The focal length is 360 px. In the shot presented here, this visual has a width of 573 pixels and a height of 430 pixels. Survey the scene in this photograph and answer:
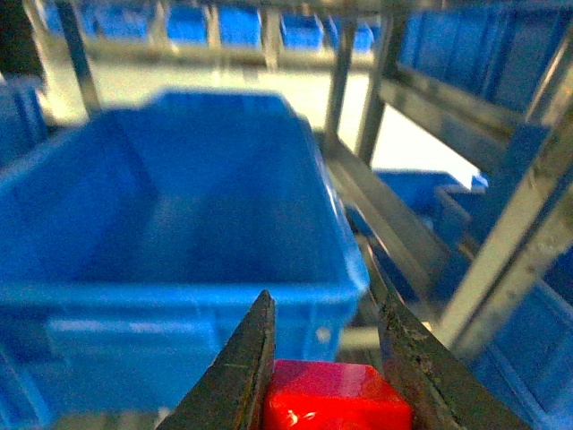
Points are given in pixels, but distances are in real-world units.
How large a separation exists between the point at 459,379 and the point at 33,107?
111.8 cm

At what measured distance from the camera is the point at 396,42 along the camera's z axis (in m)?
0.879

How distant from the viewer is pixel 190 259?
52.3 centimetres

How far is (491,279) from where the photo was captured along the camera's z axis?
0.400 m

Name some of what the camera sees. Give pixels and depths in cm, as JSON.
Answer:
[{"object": "red block", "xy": [336, 398], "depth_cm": 7.2}, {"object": "big dark blue crate", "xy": [180, 225], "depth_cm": 58.8}, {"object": "shelf", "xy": [394, 225], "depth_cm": 67.6}]

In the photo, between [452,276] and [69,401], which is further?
[452,276]

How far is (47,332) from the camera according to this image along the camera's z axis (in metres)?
0.227

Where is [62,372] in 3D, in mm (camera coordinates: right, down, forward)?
(-168, 109, 265)

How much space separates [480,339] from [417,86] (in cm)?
57.4

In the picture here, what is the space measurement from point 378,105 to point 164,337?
0.881 meters

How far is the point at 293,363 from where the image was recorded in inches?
3.43

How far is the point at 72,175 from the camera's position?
45.1cm

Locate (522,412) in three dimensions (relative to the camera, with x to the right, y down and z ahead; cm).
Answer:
(36.6, 29.7, 56.5)

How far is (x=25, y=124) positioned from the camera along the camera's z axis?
0.873m

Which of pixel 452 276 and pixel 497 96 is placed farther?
pixel 497 96

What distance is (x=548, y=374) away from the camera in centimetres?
52.2

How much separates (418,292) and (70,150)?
1.647 feet

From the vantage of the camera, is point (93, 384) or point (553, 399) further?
point (553, 399)
